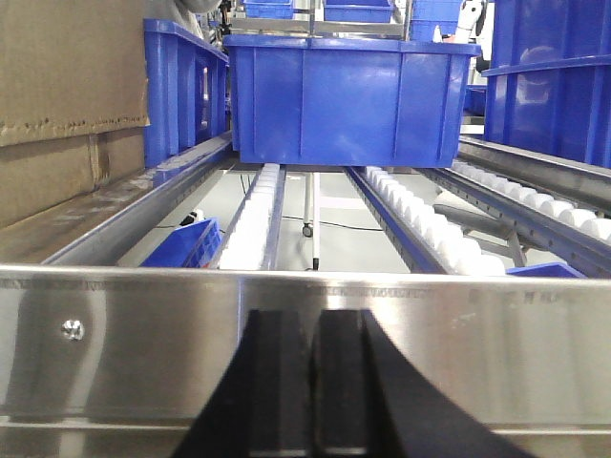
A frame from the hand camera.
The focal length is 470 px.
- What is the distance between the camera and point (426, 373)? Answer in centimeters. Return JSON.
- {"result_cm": 21.1}
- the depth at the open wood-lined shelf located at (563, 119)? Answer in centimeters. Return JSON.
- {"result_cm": null}
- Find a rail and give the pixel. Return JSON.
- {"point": [144, 344]}
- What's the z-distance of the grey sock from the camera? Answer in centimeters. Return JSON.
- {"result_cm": null}
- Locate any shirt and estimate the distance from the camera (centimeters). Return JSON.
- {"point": null, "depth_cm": null}
